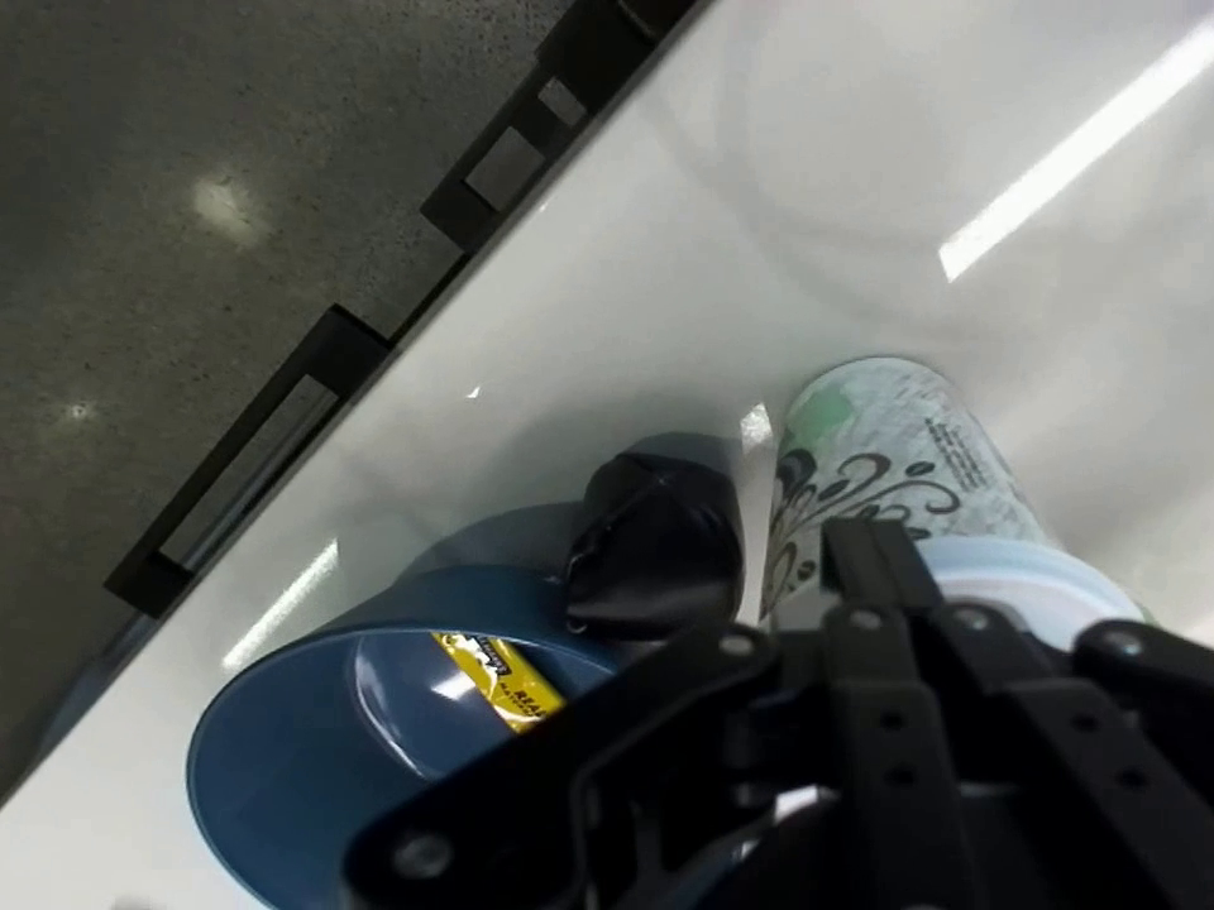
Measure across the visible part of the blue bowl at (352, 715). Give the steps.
Physical span ≈ 13.8 cm
Edge pixels: (215, 853), (540, 576)
Span in the image = √((540 - 215)² + (853 - 576)²) = 427 px
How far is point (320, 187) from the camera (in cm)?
105.8
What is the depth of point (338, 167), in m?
1.046
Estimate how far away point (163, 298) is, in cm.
113.2
